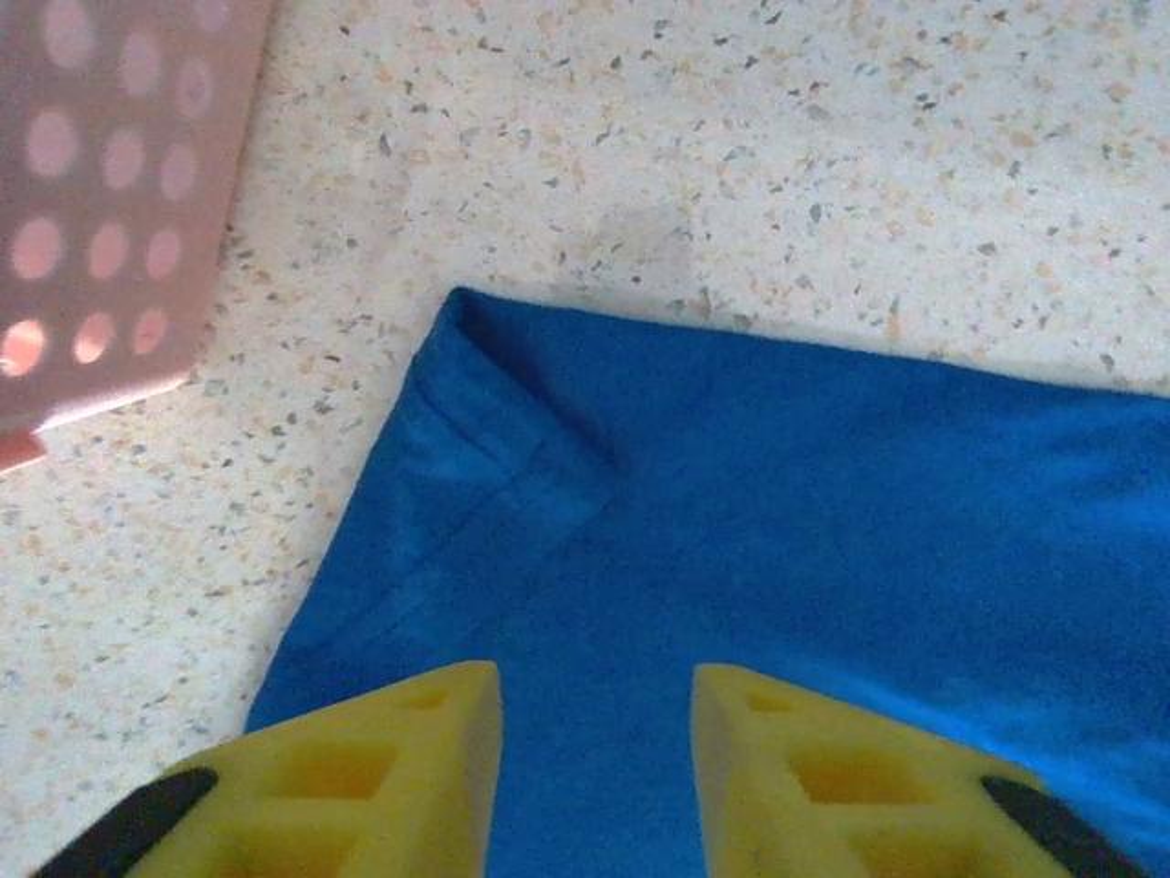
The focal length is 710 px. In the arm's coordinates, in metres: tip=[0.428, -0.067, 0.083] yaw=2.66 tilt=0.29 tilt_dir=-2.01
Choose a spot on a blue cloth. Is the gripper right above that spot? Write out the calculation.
Blue cloth: at (604, 503)
Where the gripper would land: (600, 535)
Gap right in the image ≈ 0.001 m
Gap up in the image ≈ 0.007 m
Image right, in the arm's axes = (cos(yaw), sin(yaw)) = (cos(2.66), sin(2.66)) = (-0.886, 0.463)
Image up, in the arm's axes = (-sin(yaw), cos(yaw)) = (-0.463, -0.886)
Move = gap right × image right + gap up × image up = 0.001 × (-0.886, 0.463) + 0.007 × (-0.463, -0.886) = (-0.004, -0.006) m
New position = tip + move = (0.428, -0.067) + (-0.004, -0.006) = (0.424, -0.073) m
Length of the move = √((-0.004)² + (-0.006)²) = 0.007 m
Lined up (within 0.02 m)? 0.007 < 0.02, so yes
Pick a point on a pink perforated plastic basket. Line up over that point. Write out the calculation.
Pink perforated plastic basket: at (123, 92)
Where the gripper would land: (600, 535)
Gap right in the image ≈ -0.071 m
Gap up in the image ≈ 0.082 m
Image right, in the arm's axes = (cos(yaw), sin(yaw)) = (cos(2.66), sin(2.66)) = (-0.886, 0.463)
Image up, in the arm's axes = (-sin(yaw), cos(yaw)) = (-0.463, -0.886)
Move = gap right × image right + gap up × image up = -0.071 × (-0.886, 0.463) + 0.082 × (-0.463, -0.886) = (0.025, -0.106) m
New position = tip + move = (0.428, -0.067) + (0.025, -0.106) = (0.453, -0.173) m
Length of the move = √(0.025² + (-0.106)²) = 0.109 m
Lined up before moving (within 0.02 m)? 0.109 ≥ 0.02, so no
